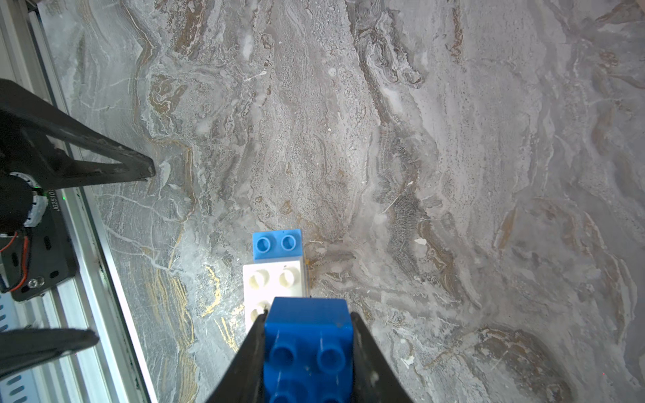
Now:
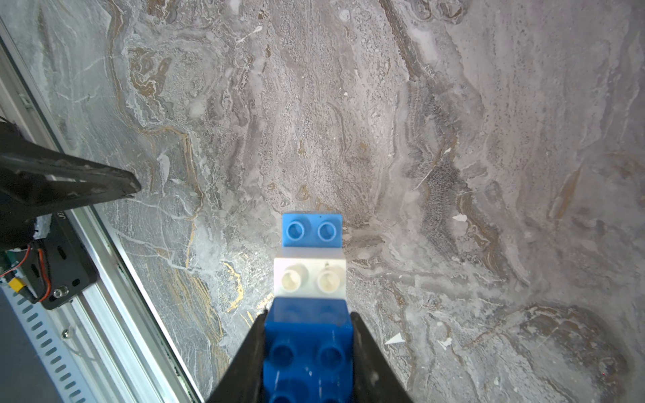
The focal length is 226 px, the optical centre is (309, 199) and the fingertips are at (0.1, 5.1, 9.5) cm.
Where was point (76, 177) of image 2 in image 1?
[108, 155]
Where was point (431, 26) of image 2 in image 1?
[398, 87]
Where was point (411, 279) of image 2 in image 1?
[378, 294]
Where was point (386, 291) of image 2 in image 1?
[355, 305]
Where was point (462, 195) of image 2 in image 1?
[422, 222]
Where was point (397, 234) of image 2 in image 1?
[366, 251]
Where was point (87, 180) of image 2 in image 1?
[116, 159]
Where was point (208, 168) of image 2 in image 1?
[205, 177]
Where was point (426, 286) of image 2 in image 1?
[391, 302]
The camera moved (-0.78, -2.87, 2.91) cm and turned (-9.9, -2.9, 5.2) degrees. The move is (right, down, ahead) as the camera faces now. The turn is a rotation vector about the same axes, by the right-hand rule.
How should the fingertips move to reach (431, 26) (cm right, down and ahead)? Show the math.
In image 1: (398, 87)
Lens distortion: small
Without the rotation = (398, 87) rotated by (9.9, 2.9, -5.2) degrees = (409, 20)
Shift in x = 409 - 431 = -22 px
Pixels from centre = 409 - 309 = 100 px
Depth = (focal length * move right - pixels from centre * move ahead) / shift = (226 * (-0.78) - 100 * 2.91) / (-22) = (-176.28 - 291) / (-22) = -467.28 / (-22) = 21.2 cm
Right of the camera ~ 11.5 cm
Down from the camera ~ -15.2 cm
From the fingertips = (right, down, depth) - fingertips = (11.5, -15.2, 21.2) - (0.1, 5.1, 9.5) = (11.4, -20.3, 11.7) cm
Between the fingers? no
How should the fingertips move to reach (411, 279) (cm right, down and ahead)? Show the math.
In image 1: (378, 294)
Lens distortion: small
Without the rotation = (378, 294) rotated by (9.9, 2.9, -5.2) degrees = (393, 245)
Shift in y = 245 - 279 = -34 px
Pixels from centre = 245 - 199 = 46 px
Depth = (focal length * move down - pixels from centre * move ahead) / shift = (226 * (-2.87) - 46 * 2.91) / (-34) = (-648.62 - 133.86) / (-34) = -782.48 / (-34) = 23.0 cm
Right of the camera ~ 10.4 cm
Down from the camera ~ 7.7 cm
From the fingertips = (right, down, depth) - fingertips = (10.4, 7.7, 23.0) - (0.1, 5.1, 9.5) = (10.3, 2.6, 13.5) cm
Between the fingers? no
